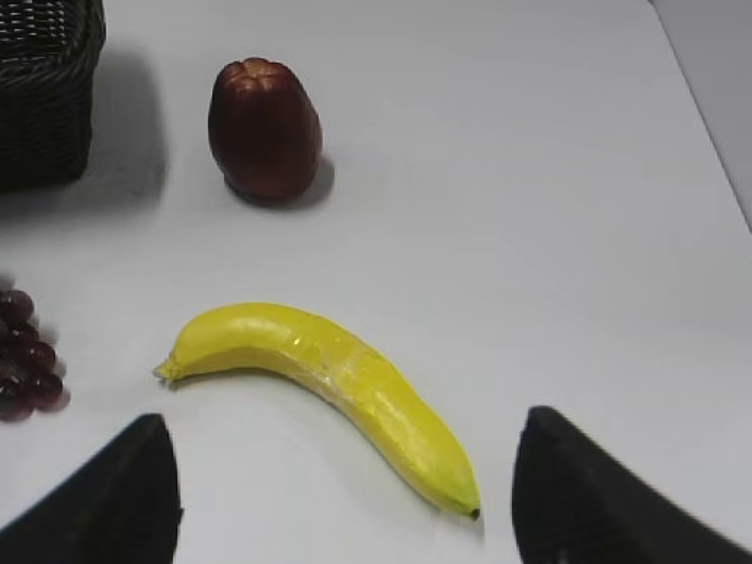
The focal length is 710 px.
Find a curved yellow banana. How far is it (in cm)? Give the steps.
Pixel: (326, 393)
Edges: (186, 324), (464, 450)
Size in the image = √((464 - 186)² + (450 - 324)²) = 305 px
Actual size ≈ 15.7 cm
Depth = focal length × actual size / size in the image = 710 × 15.7 / 305 = 36.5 cm
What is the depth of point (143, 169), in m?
0.489
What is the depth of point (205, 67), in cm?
56.0
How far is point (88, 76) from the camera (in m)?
0.411
